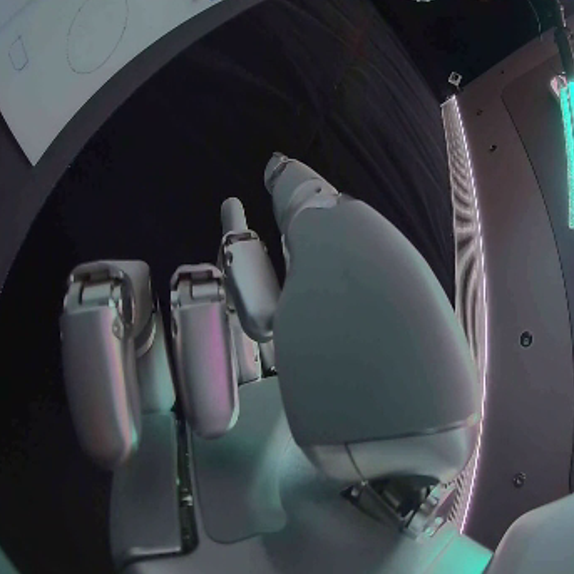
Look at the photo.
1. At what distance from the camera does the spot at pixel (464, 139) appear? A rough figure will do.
1.7 metres
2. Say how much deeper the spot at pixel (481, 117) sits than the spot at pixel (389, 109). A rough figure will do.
0.3 metres
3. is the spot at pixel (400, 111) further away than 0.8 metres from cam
yes
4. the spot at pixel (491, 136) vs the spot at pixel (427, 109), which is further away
the spot at pixel (427, 109)
